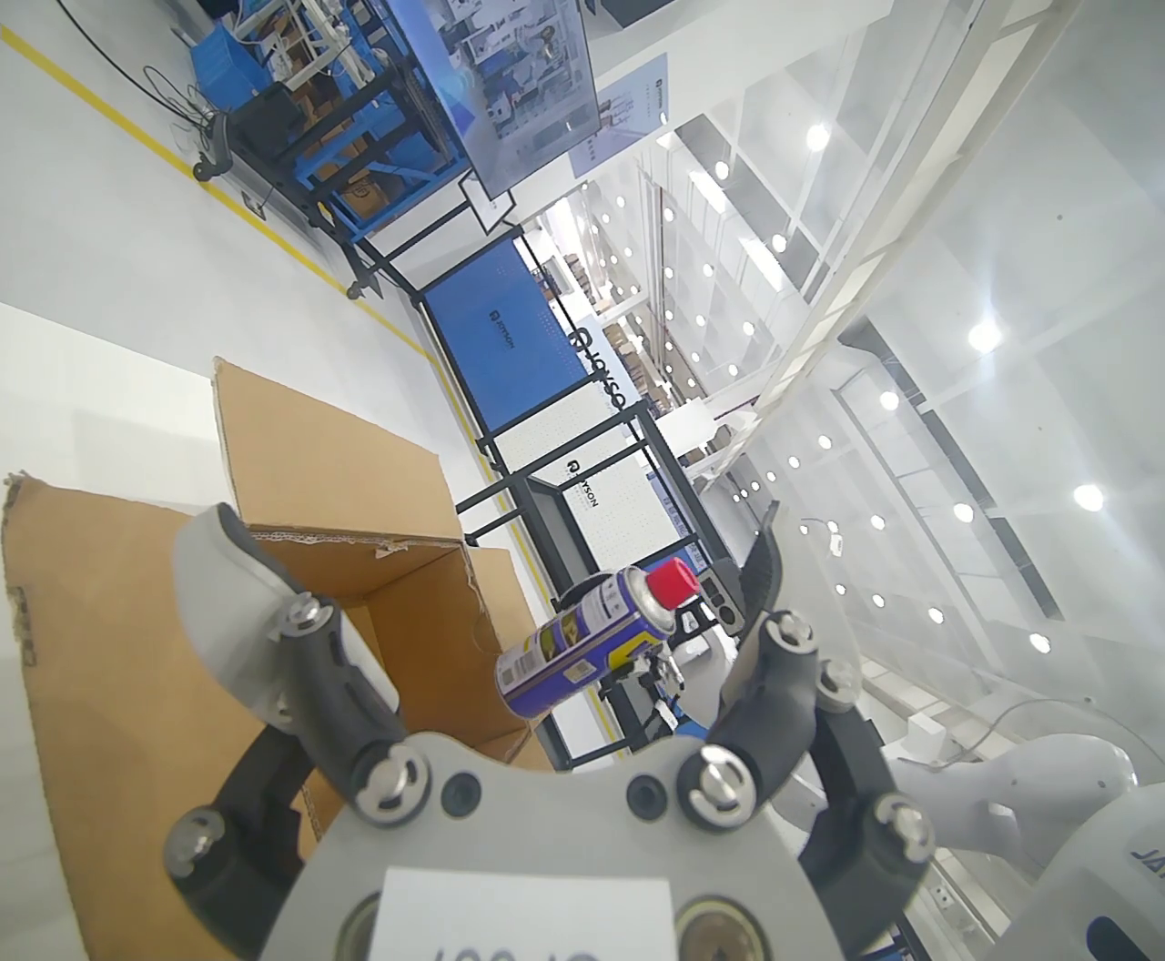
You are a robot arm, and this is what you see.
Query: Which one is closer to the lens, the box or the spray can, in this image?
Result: The box is nearer the lens.
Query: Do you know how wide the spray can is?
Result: It measures about 58 mm.
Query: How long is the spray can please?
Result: It measures roughly 193 mm.
